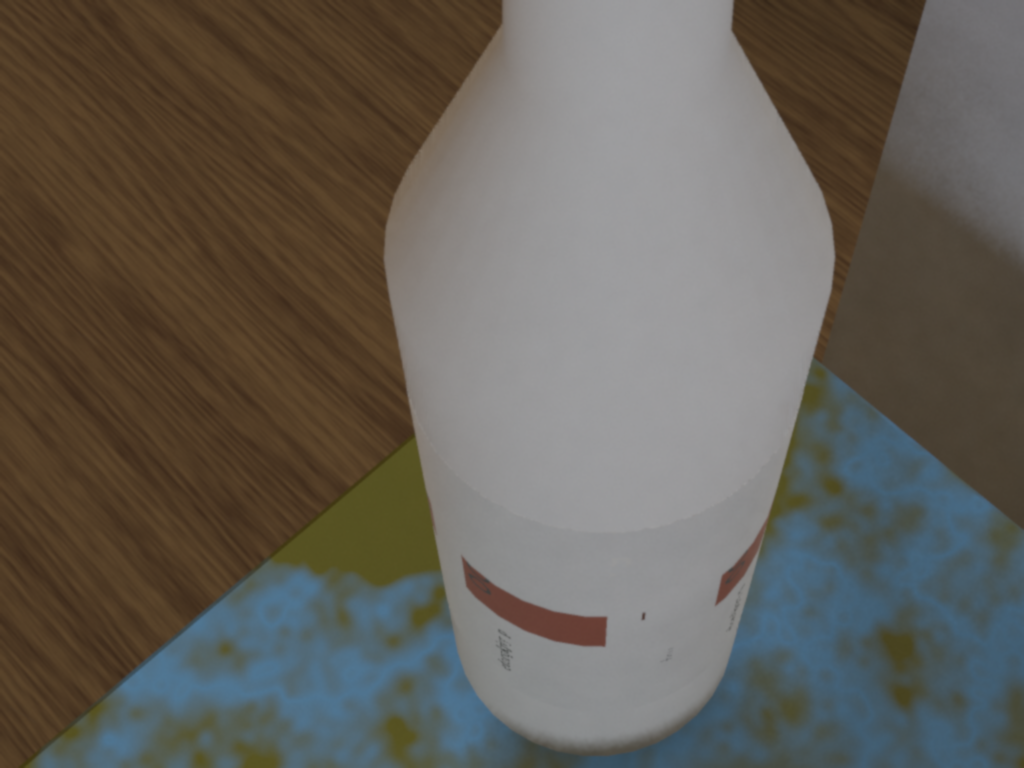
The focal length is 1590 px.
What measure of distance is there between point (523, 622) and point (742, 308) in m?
0.117

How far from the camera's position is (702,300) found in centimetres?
23.8

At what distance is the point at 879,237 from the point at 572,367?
471 mm

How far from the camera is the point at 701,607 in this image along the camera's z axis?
1.097 feet

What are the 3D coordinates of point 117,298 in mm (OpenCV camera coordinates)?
(-355, -77, 1432)

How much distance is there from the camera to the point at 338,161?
4.909 ft

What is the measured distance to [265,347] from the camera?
1403mm

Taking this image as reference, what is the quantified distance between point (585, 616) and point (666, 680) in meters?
0.056

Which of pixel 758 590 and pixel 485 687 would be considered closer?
pixel 485 687

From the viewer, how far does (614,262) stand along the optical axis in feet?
0.755

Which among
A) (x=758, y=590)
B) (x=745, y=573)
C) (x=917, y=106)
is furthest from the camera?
(x=917, y=106)

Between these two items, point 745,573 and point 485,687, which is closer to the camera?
point 745,573

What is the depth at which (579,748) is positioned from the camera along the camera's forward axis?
0.410m

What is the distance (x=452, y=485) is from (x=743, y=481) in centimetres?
5.4

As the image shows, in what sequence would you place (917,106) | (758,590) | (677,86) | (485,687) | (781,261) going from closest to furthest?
(677,86)
(781,261)
(485,687)
(758,590)
(917,106)

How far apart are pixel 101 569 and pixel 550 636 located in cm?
103.6

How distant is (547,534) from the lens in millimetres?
288

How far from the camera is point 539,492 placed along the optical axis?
0.273 metres

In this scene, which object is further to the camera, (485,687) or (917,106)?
(917,106)

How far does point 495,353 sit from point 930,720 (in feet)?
0.734

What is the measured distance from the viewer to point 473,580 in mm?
335

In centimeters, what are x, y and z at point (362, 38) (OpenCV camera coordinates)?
(-14.7, -34.0, 156.5)

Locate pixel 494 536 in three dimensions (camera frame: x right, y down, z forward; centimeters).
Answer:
(-0.3, 2.9, 30.1)
